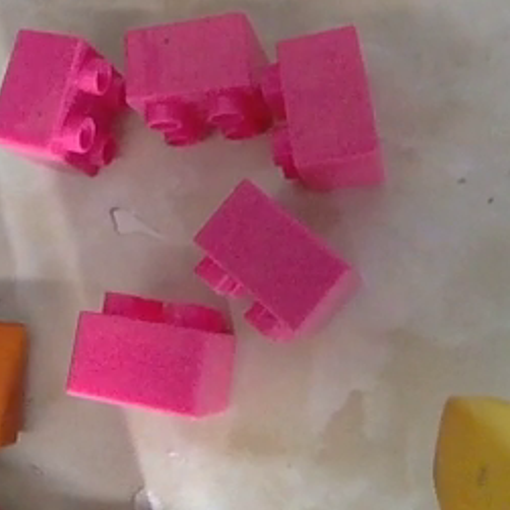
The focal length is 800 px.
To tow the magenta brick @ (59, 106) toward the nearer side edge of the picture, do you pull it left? yes
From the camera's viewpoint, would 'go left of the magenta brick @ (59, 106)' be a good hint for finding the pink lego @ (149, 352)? no
